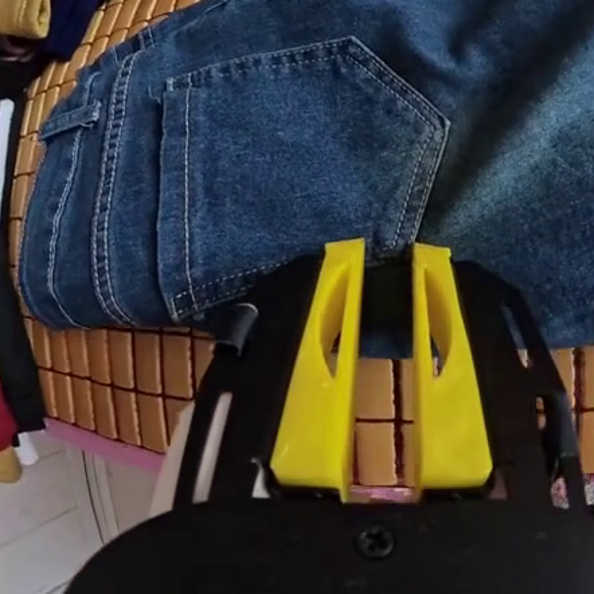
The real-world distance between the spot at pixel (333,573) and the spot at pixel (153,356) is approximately 0.252 meters.
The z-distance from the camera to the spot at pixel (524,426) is 0.064 meters.
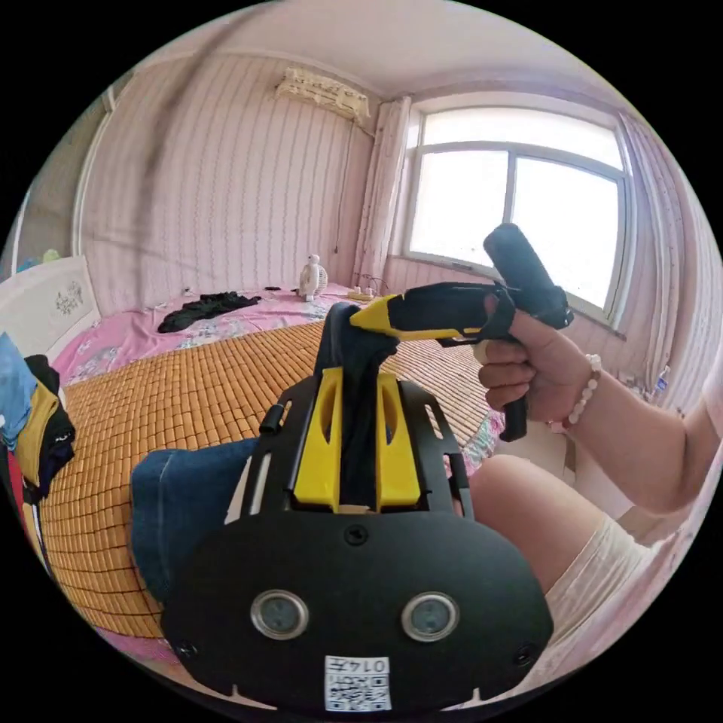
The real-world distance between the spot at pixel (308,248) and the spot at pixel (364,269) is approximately 0.718 meters.
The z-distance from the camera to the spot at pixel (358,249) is 2.372 meters.
